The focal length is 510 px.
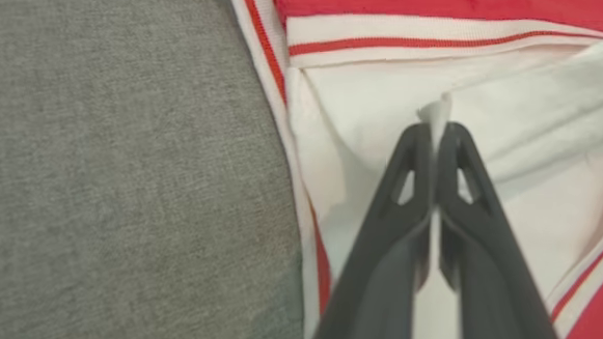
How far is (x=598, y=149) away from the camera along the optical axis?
0.192 metres

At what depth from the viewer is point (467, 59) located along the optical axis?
188 millimetres

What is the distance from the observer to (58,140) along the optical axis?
15.8 centimetres

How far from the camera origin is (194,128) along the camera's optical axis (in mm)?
167

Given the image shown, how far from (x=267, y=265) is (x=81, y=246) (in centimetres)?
4.9

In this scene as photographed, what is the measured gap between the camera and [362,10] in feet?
0.579

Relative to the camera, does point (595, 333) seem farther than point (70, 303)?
Yes

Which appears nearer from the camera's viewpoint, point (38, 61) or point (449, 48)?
point (38, 61)

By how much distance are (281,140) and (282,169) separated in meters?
0.010

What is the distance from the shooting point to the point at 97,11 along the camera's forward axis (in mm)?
173

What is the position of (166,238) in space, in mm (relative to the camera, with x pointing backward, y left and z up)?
(-156, 36, -19)

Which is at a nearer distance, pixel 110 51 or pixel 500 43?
pixel 110 51

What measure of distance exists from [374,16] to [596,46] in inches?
3.53

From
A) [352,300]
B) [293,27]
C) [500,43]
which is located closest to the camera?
[352,300]

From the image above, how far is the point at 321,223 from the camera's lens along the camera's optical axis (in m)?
0.163

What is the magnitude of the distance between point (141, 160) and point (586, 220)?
6.29 inches

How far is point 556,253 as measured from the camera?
0.177 meters

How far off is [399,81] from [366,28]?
0.022m

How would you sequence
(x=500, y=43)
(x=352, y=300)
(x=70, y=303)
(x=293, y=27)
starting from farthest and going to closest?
(x=500, y=43) → (x=293, y=27) → (x=70, y=303) → (x=352, y=300)

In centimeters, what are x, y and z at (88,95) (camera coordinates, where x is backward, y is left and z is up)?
(-16.4, 6.1, 2.2)

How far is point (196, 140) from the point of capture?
166 mm

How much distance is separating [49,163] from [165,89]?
3.7 cm

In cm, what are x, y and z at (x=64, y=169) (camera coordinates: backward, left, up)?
(-15.6, 6.3, 0.1)
